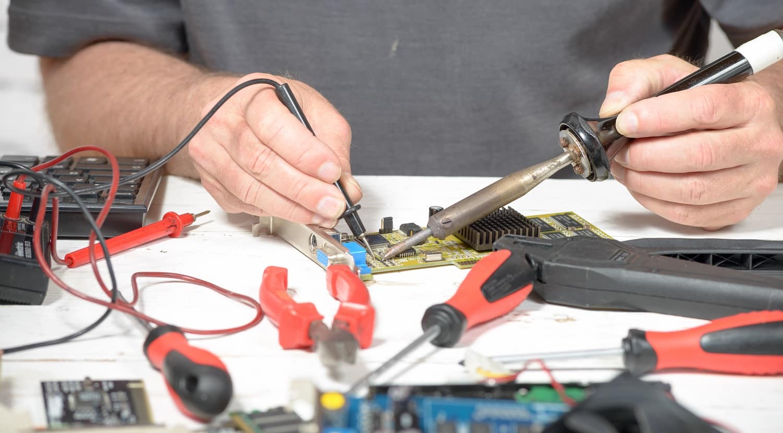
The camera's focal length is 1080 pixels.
Between the soldering iron metal shaft near <483, 202> and the black probe cable near <180, 144>, what's the distance?
Answer:
20.2cm
width of the black probe cable near <180, 144>?
Answer:
0.3cm
Give me the width of the soldering iron metal shaft near <483, 202>, please.
Answer:
1.6cm
Roughly how long would you say the black test lead near <350, 205> is?
Answer:
12.8cm
Quick question, how long is the soldering iron metal shaft near <483, 202>?
Answer:
13.9cm
Could you estimate how far the black test lead near <350, 205> is from the camera?
Answer:
69.3cm
